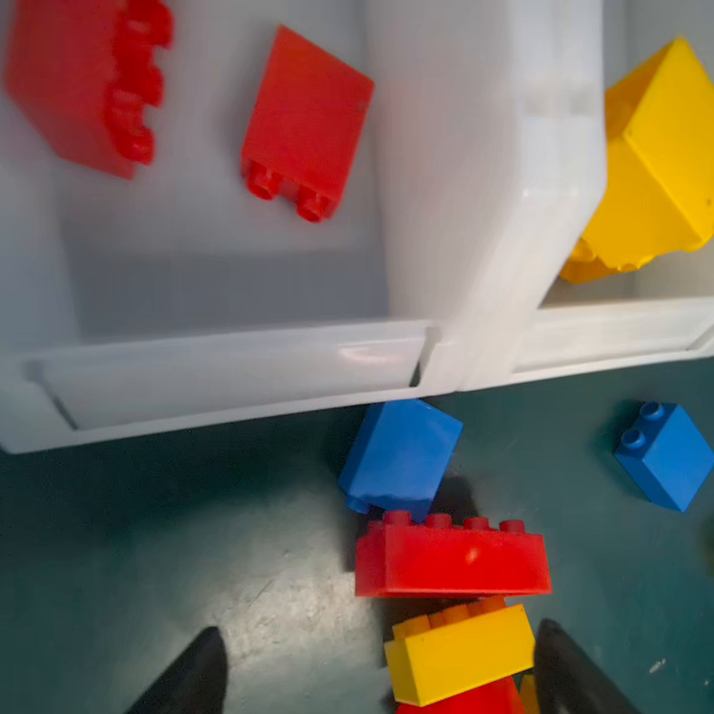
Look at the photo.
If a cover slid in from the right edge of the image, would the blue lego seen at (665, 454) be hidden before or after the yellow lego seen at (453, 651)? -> Before.
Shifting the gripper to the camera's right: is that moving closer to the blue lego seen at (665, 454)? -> Yes.
